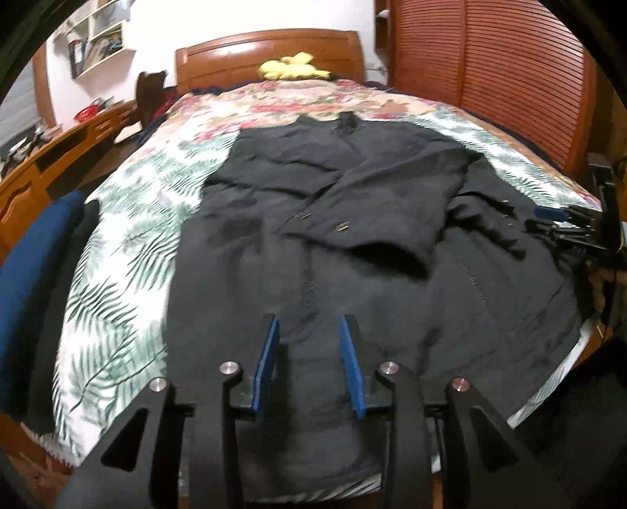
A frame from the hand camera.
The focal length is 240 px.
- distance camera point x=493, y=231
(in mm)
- Close to 202 mm.
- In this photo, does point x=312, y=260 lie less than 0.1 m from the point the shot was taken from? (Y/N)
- N
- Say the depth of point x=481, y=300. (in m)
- Estimated at 0.147 m.
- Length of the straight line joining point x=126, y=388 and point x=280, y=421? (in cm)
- It comes to 12.3 cm.
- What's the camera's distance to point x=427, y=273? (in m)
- Point x=427, y=273 sits about 0.161 m away.
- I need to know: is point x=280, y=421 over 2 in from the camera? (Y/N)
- Y
